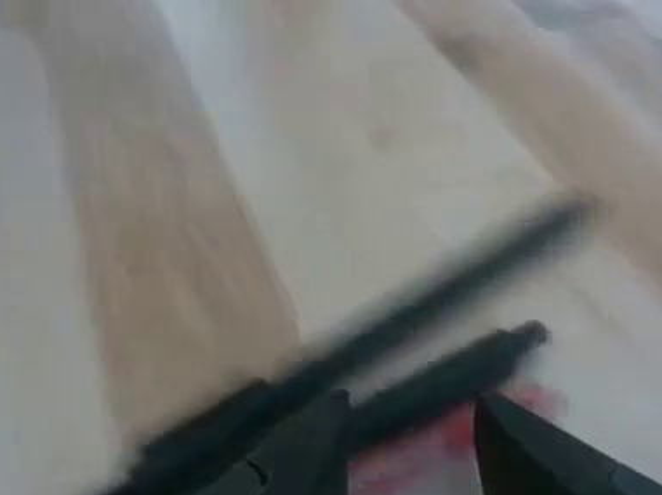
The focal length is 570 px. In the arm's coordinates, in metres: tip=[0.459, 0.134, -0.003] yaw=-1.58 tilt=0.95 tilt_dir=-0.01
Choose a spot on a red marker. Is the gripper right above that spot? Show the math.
Red marker: at (410, 442)
Spot straight below the gripper: (409, 440)
Error right in the picture ~ 0.001 m
Error up in the picture ~ 0.000 m
Picture right, in the arm's axes = (cos(yaw), sin(yaw)) = (cos(-1.58), sin(-1.58)) = (-0.009, -1.000)
Picture up, in the arm's axes = (-sin(yaw), cos(yaw)) = (1.000, -0.009)
Move = error right * picture right + error up * picture up = 0.001 * (-0.009, -1.000) + 0.000 * (1.000, -0.009) = (0.000, -0.001) m
Goal = tip + move = (0.459, 0.134) + (0.000, -0.001) = (0.459, 0.133) m
Length of the move = sqrt(0.000**2 + (-0.001)**2) = 0.001 m
Lined up (within 0.02 m)? 0.001 < 0.02, so yes
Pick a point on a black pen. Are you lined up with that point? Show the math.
Black pen: at (341, 356)
Spot straight below the gripper: (409, 440)
Error right in the picture ~ -0.014 m
Error up in the picture ~ 0.020 m
Picture right, in the arm's axes = (cos(yaw), sin(yaw)) = (cos(-1.58), sin(-1.58)) = (-0.009, -1.000)
Picture up, in the arm's axes = (-sin(yaw), cos(yaw)) = (1.000, -0.009)
Move = error right * picture right + error up * picture up = -0.014 * (-0.009, -1.000) + 0.020 * (1.000, -0.009) = (0.020, 0.014) m
Goal = tip + move = (0.459, 0.134) + (0.020, 0.014) = (0.479, 0.148) m
Length of the move = sqrt(0.020**2 + 0.014**2) = 0.024 m
Lined up (within 0.02 m)? 0.024 >= 0.02, so no
